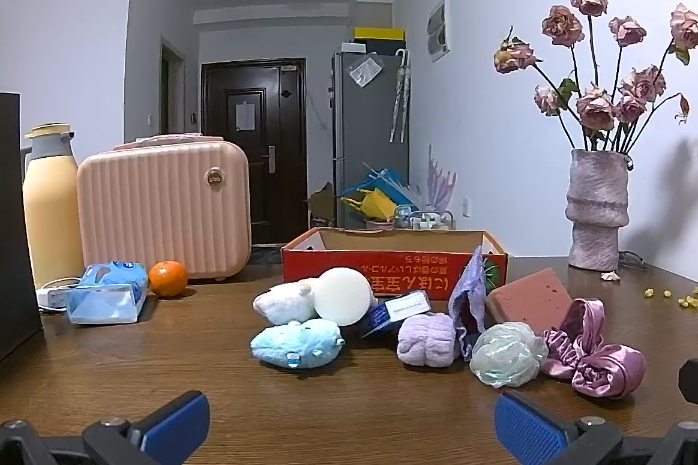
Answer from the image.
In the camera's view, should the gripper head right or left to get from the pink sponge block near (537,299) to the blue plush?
left

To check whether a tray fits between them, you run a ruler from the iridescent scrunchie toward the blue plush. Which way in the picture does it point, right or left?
left

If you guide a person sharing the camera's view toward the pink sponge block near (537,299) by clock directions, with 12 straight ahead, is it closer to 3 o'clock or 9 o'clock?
3 o'clock

